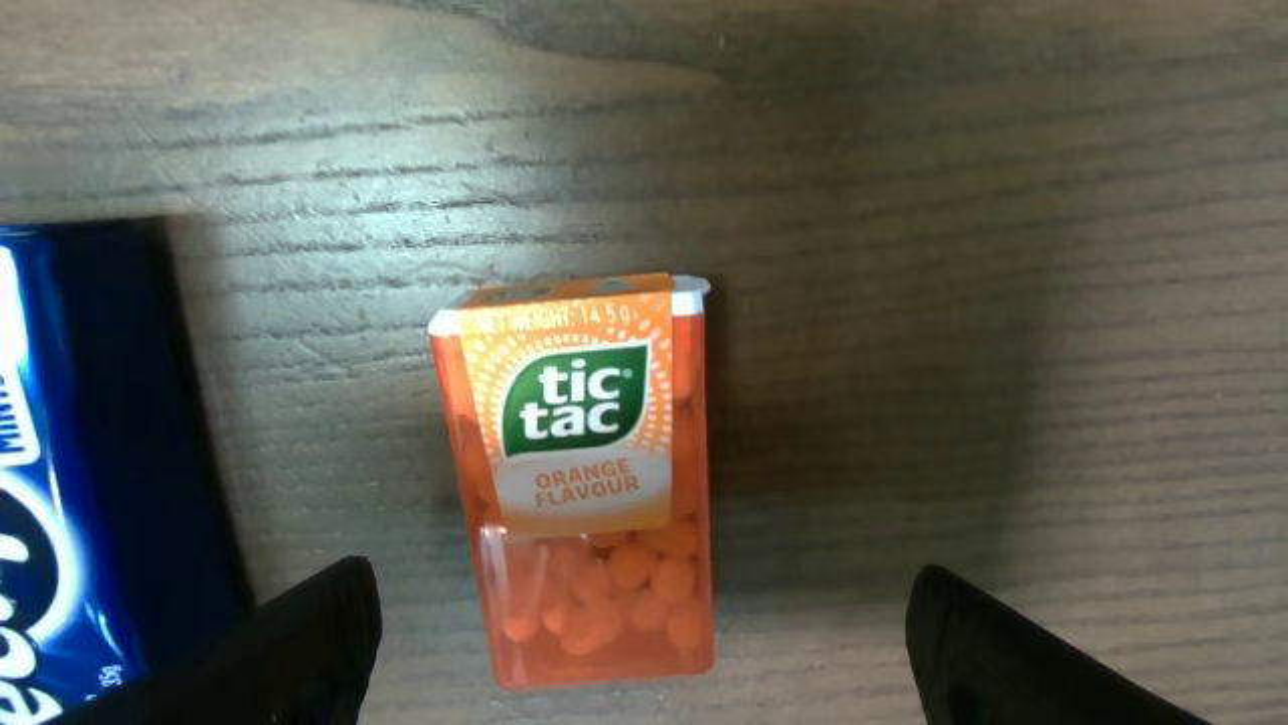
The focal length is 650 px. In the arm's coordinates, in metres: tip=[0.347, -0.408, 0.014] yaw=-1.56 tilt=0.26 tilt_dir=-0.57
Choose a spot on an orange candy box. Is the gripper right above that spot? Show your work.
Orange candy box: pixel (586, 474)
Going straight down, the gripper lands at: (629, 591)
Gap right in the image ≈ -0.006 m
Gap up in the image ≈ 0.020 m
Image right, in the arm's axes = (cos(yaw), sin(yaw)) = (cos(-1.56), sin(-1.56)) = (0.011, -1.000)
Image up, in the arm's axes = (-sin(yaw), cos(yaw)) = (1.000, 0.011)
Move = gap right × image right + gap up × image up = -0.006 × (0.011, -1.000) + 0.020 × (1.000, 0.011) = (0.020, 0.006) m
Goal = tip + move = (0.347, -0.408) + (0.020, 0.006) = (0.367, -0.402) m
Distance to move = √(0.020² + 0.006²) = 0.021 m
Lined up (within 0.02 m)? 0.021 ≥ 0.02, so no
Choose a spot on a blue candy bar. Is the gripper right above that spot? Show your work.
Blue candy bar: pixel (81, 464)
Going straight down, the gripper lands at: (629, 591)
Gap right in the image ≈ -0.077 m
Gap up in the image ≈ 0.023 m
Image right, in the arm's axes = (cos(yaw), sin(yaw)) = (cos(-1.56), sin(-1.56)) = (0.011, -1.000)
Image up, in the arm's axes = (-sin(yaw), cos(yaw)) = (1.000, 0.011)
Move = gap right × image right + gap up × image up = -0.077 × (0.011, -1.000) + 0.023 × (1.000, 0.011) = (0.022, 0.077) m
Goal = tip + move = (0.347, -0.408) + (0.022, 0.077) = (0.369, -0.331) m
Distance to move = √(0.022² + 0.077²) = 0.080 m
Lined up (within 0.02 m)? 0.080 ≥ 0.02, so no
